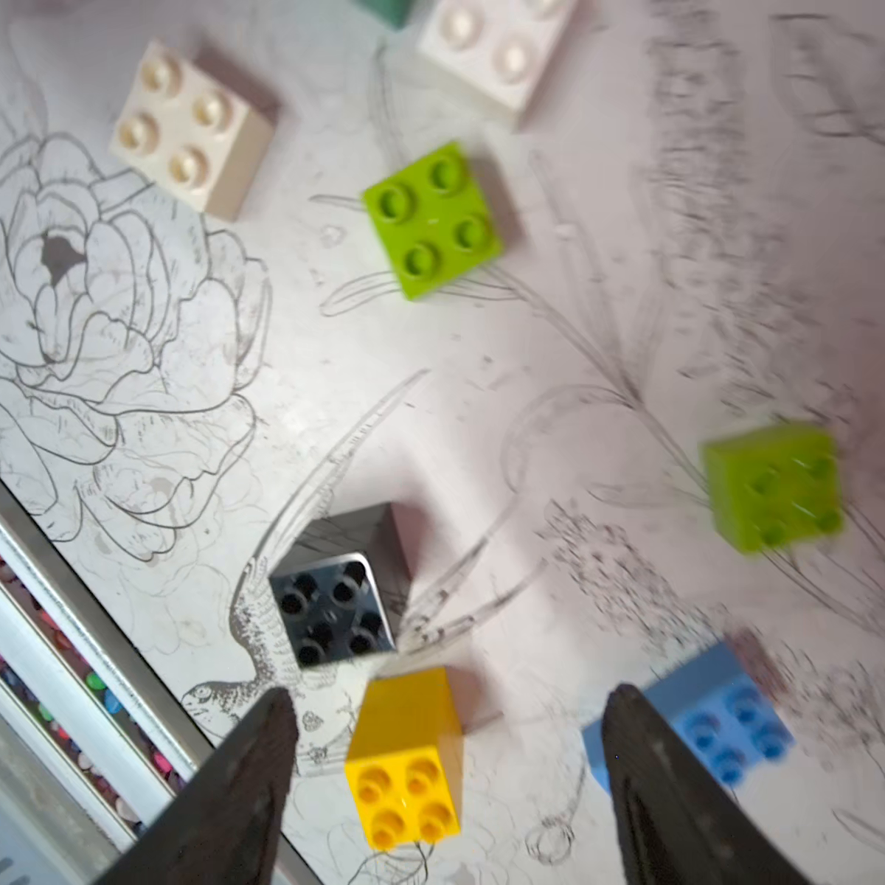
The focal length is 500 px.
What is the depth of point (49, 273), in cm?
17.1
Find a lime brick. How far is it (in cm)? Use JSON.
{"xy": [428, 210], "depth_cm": 14.2}
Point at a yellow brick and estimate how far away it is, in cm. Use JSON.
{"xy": [404, 751], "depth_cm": 15.9}
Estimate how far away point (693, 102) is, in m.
0.150
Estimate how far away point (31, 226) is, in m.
0.168
